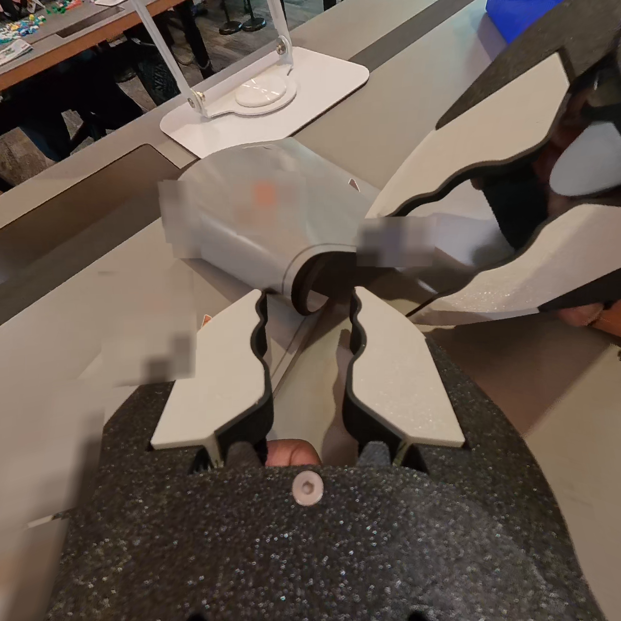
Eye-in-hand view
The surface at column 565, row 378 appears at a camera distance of 0.145 meters.
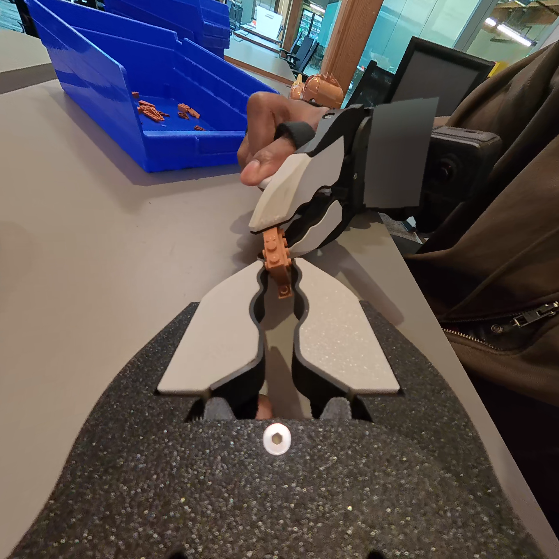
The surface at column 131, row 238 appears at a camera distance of 0.218 meters.
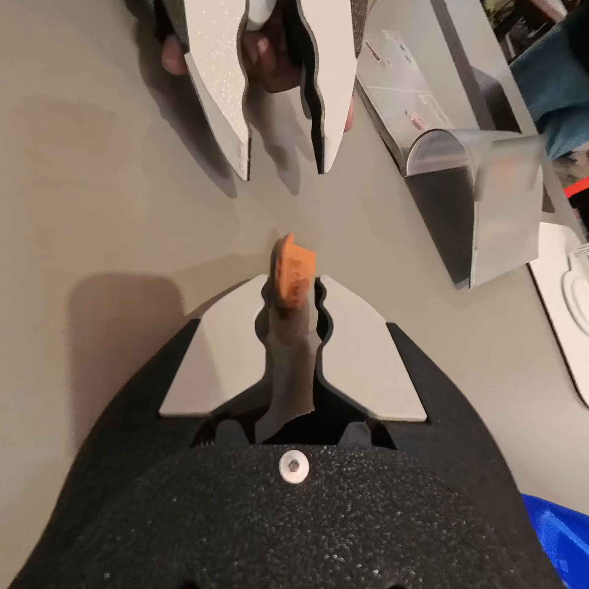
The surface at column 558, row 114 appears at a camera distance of 0.659 meters.
